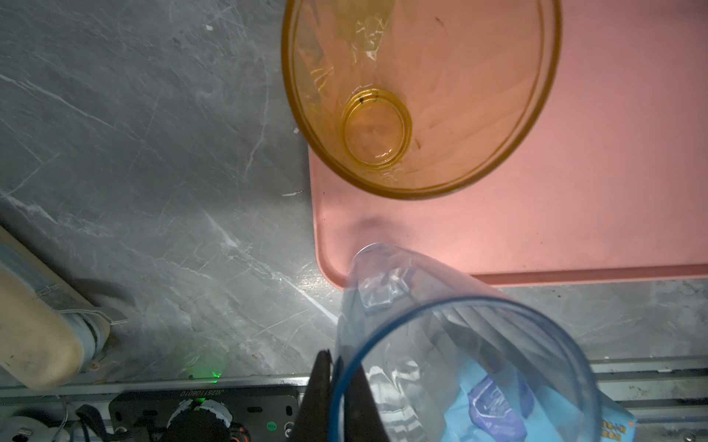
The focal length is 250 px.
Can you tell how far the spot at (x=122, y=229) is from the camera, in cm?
23.8cm
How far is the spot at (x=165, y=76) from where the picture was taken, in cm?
21.4cm
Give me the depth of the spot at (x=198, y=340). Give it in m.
0.254m
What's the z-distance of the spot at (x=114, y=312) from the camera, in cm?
22.9cm
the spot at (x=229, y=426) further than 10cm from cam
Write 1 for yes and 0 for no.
1
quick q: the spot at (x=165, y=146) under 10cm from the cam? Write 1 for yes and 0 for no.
0
